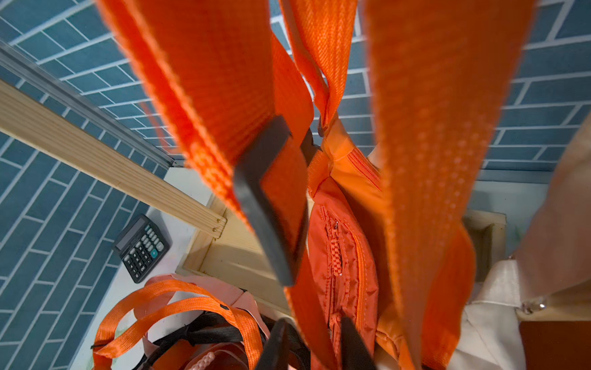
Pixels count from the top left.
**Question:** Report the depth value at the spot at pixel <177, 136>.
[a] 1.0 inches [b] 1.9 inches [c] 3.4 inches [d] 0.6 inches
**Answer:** [b]

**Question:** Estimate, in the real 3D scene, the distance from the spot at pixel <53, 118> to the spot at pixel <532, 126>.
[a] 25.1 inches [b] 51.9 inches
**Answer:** [a]

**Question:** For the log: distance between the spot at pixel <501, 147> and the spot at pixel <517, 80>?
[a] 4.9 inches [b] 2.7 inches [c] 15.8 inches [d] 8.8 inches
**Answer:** [a]

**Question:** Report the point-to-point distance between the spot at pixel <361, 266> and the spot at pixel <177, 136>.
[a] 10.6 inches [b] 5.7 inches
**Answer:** [a]

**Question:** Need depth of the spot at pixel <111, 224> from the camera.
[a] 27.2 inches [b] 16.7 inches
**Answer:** [a]

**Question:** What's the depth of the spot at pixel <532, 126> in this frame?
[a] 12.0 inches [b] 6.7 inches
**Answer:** [a]

